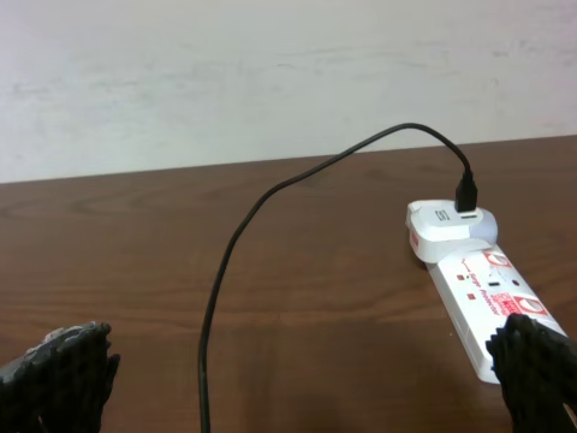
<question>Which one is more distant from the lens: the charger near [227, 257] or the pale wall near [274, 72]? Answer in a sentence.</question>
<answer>Given the charger near [227, 257] and the pale wall near [274, 72], the farther one from the lens is the pale wall.</answer>
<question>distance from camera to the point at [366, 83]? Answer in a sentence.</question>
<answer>The camera sees the point at [366, 83] at a depth of 56.0 cm.</answer>
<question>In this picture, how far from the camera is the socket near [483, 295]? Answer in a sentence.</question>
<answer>The estimated depth of the socket near [483, 295] from the camera is 29.3 cm.</answer>
